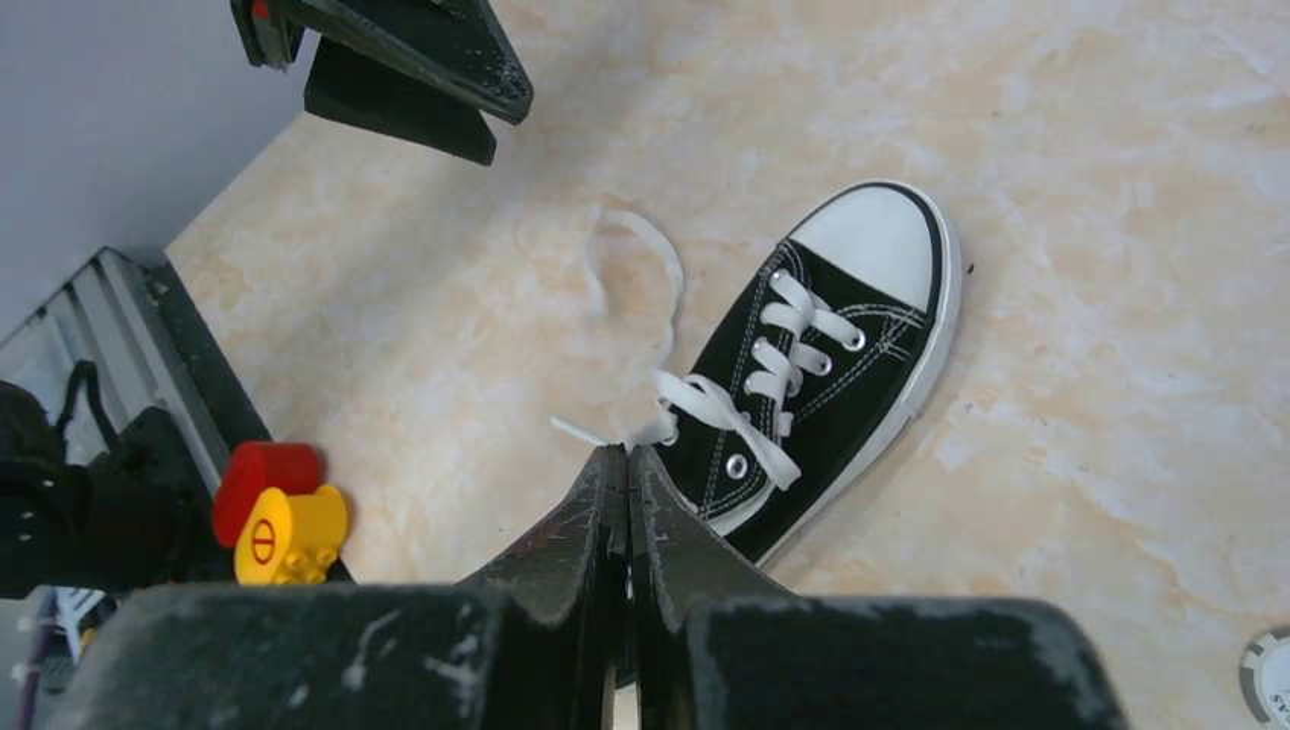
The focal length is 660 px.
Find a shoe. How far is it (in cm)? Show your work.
Pixel: (803, 391)
Endpoints: (743, 290), (897, 435)
Span in pixels = √((897 − 743)² + (435 − 290)²) = 212 px
Actual span ≈ 9.0 cm
Distance = focal length × actual span ÷ span in pixels = 660 × 9.0 ÷ 212 = 28.0 cm
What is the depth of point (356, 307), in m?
0.427
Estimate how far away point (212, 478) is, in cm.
40.7
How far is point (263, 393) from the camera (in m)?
0.426
